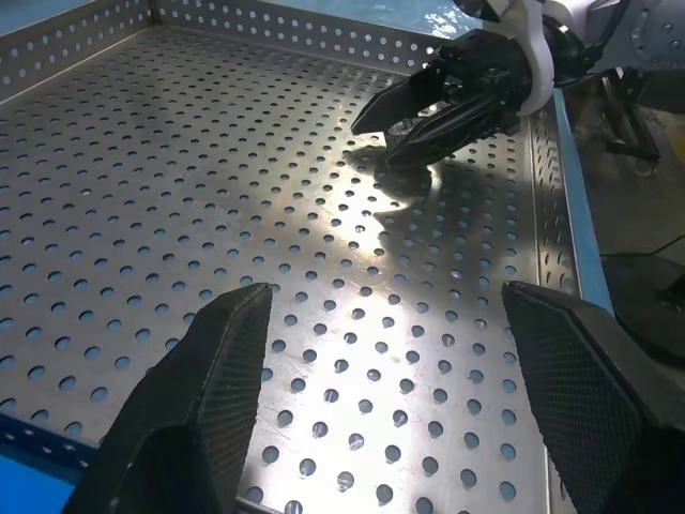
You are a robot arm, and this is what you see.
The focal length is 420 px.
The spot at pixel 230,321 further away than the spot at pixel 351,258? -> No.
which one is more distant the spot at pixel 526,281 or the spot at pixel 664,382
Reply in plain English. -> The spot at pixel 526,281.
So is the spot at pixel 453,481 further from the camera than 9 cm, would you say? -> Yes.
depth of the spot at pixel 370,237
I need it in centimeters. No need to be exact. Reply in plain English. -> It's roughly 24 cm from the lens.
What's the camera depth reading for the spot at pixel 206,28? I need it in centimeters. No need to be exact. Reply in plain English. -> Roughly 43 cm from the viewpoint.
how far is it the spot at pixel 351,258 to the spot at pixel 230,321
I need it in centimeters. No need to be exact. Reply in plain English. -> Around 15 cm.
